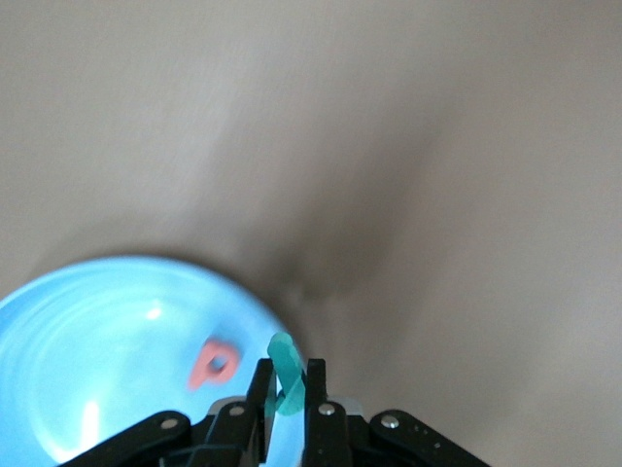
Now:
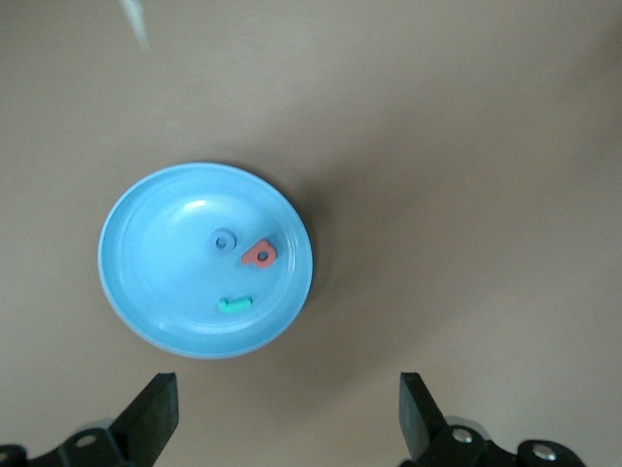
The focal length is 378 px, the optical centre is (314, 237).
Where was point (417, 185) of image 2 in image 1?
[397, 159]
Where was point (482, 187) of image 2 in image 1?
[498, 118]
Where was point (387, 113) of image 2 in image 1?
[300, 72]
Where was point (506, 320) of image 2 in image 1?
out of view
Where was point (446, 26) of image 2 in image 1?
out of view
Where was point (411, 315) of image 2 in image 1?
[478, 351]
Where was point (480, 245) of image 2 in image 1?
[535, 205]
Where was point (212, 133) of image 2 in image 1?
[54, 220]
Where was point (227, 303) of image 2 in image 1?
hidden
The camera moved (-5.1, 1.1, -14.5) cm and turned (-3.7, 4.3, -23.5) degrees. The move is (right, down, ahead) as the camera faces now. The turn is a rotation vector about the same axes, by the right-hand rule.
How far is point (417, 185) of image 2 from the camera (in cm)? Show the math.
Match in image 1: (397, 159)
Lens distortion: small
Corrected for the turn = (397, 159) rotated by (3.7, -4.3, 23.5) degrees = (398, 169)
Parallax in x = 398 - 417 = -19 px
Pixels from centre = 398 - 314 = 84 px
Depth = (focal length · move right - pixels from centre · move ahead) / parallax = (378 · (-5.1) - 84 · (-14.5)) / (-19) = (-1927.8 - (-1218)) / (-19) = -709.8 / (-19) = 37.4 cm
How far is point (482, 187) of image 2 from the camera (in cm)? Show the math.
Match in image 1: (498, 118)
Lens distortion: small
Corrected for the turn = (498, 118) rotated by (3.7, -4.3, 23.5) degrees = (503, 173)
Parallax in x = 503 - 482 = 21 px
Pixels from centre = 503 - 314 = 189 px
Depth = (focal length · move right - pixels from centre · move ahead) / parallax = (378 · (-5.1) - 189 · (-14.5)) / 21 = (-1927.8 - (-2740.5)) / 21 = 812.7 / 21 = 38.7 cm
